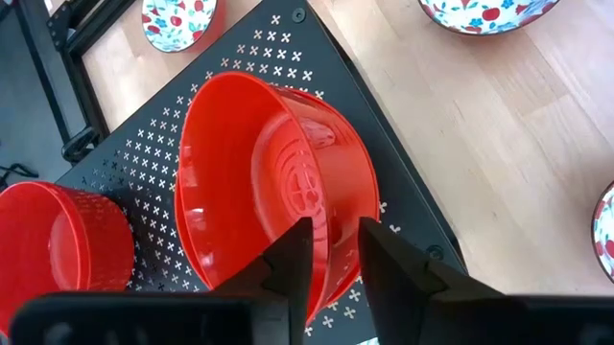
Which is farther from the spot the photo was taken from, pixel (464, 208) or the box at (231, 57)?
pixel (464, 208)

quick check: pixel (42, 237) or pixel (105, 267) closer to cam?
pixel (105, 267)

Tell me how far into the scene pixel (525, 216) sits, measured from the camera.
about 0.286 metres

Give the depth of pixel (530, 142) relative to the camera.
about 0.285 metres

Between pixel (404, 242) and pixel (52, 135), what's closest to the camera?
pixel (404, 242)

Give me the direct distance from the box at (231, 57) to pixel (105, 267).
about 0.181 metres

